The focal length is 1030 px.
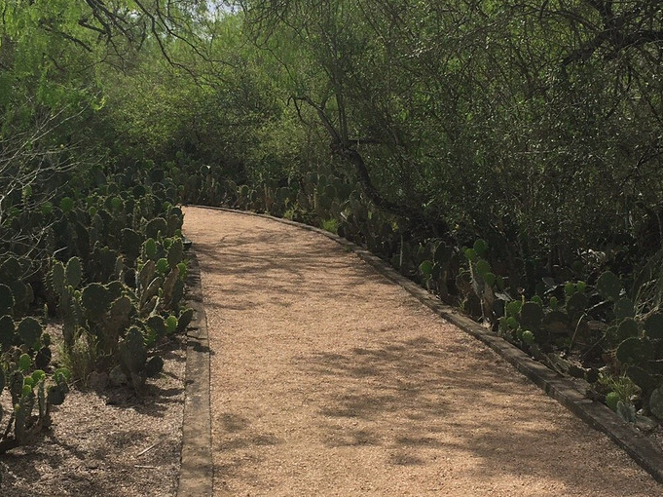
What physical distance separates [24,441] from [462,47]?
487cm

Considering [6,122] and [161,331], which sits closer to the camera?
[161,331]

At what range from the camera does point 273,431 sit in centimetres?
627

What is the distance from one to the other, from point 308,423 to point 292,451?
1.80ft

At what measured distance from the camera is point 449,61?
9768mm

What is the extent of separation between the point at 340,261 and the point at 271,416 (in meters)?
6.18

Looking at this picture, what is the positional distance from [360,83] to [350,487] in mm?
7384

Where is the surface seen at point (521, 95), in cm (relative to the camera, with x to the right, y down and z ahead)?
(168, -135, 909)

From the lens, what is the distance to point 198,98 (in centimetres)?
2000

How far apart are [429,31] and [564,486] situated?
209 inches

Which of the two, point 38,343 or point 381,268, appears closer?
point 38,343

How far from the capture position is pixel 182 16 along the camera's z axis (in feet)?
50.5

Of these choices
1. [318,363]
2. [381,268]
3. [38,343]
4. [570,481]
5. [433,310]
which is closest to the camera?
[570,481]

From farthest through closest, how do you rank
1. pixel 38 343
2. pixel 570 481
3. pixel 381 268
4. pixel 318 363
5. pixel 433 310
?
1. pixel 381 268
2. pixel 433 310
3. pixel 318 363
4. pixel 38 343
5. pixel 570 481

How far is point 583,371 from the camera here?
703cm

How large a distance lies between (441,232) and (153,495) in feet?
23.1

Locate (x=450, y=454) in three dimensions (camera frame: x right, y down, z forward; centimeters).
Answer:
(67, 116, 586)

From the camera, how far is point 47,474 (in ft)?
17.9

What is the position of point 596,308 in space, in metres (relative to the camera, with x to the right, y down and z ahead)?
(2.14, 0.48, 8.37)

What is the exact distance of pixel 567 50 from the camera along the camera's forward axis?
892 cm

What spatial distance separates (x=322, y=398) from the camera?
7.01m

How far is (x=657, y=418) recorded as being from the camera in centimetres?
633

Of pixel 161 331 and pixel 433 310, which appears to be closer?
pixel 161 331
